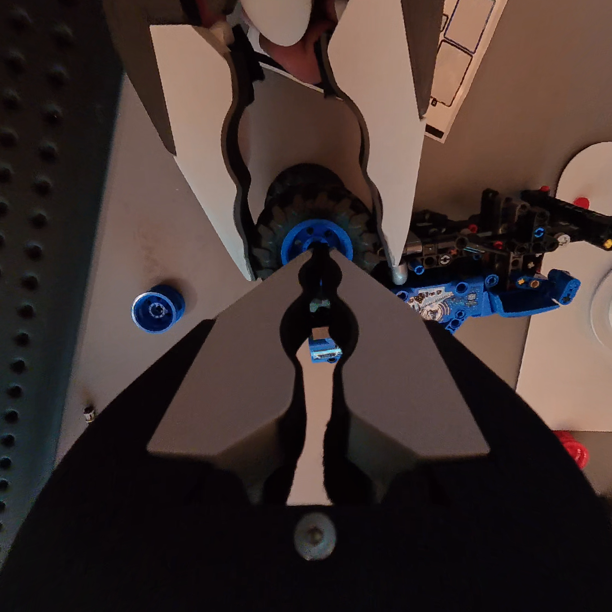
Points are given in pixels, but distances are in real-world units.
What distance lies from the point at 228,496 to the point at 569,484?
56 mm

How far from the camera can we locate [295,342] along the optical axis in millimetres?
106

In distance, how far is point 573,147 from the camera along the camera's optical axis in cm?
23.7

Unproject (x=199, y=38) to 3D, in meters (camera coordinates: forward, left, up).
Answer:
(0.112, 0.034, 0.085)

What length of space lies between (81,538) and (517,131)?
0.962ft

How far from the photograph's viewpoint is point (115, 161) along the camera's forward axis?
24.3 centimetres

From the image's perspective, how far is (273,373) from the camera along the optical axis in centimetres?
8.1

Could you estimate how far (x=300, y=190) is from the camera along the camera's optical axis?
0.470 feet

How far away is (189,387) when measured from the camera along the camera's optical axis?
0.078 metres

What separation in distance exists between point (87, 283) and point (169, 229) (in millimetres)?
74

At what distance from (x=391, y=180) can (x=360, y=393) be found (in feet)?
0.298

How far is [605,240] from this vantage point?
0.559ft

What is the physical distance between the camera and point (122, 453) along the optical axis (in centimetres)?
6.6

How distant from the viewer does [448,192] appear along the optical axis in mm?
247

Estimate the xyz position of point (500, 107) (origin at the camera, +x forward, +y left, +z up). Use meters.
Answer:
(0.230, -0.130, 0.133)

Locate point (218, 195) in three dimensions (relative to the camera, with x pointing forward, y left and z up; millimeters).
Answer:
(143, 35, 44)
